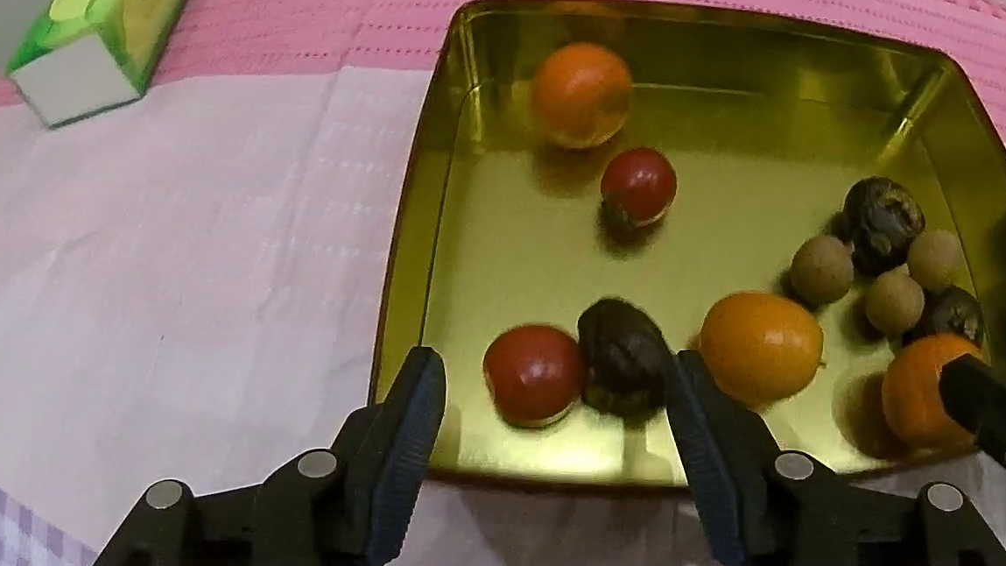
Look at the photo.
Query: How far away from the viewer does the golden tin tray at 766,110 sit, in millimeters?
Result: about 235 mm
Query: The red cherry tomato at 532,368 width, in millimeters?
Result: about 28 mm
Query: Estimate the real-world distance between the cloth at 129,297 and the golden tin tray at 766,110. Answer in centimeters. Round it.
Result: about 31 cm
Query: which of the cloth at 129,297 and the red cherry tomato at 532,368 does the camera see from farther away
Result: the cloth
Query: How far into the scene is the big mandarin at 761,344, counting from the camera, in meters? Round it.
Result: about 0.15 m
